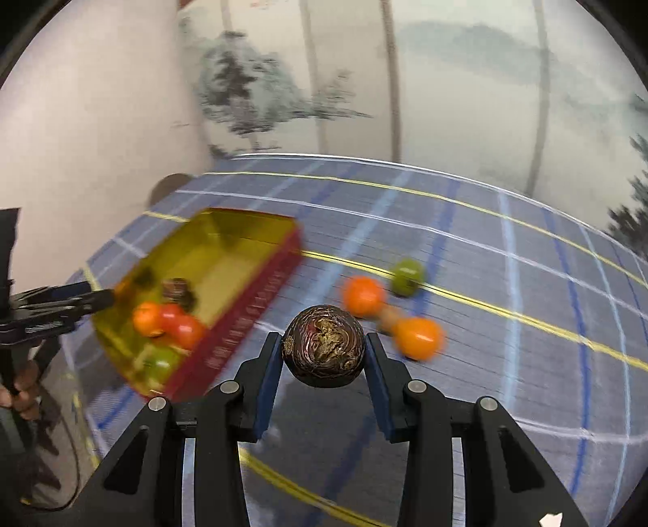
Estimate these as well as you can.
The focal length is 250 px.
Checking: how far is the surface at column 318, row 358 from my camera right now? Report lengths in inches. About 4.0in from the camera.
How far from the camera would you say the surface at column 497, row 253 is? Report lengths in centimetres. Close to 26.4cm.
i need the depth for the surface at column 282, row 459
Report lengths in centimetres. Estimated at 14.0cm.
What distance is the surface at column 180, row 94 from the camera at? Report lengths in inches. About 47.2in.
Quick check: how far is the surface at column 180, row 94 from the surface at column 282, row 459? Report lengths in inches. Estimated: 79.4in.
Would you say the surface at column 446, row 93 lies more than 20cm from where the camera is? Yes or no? Yes
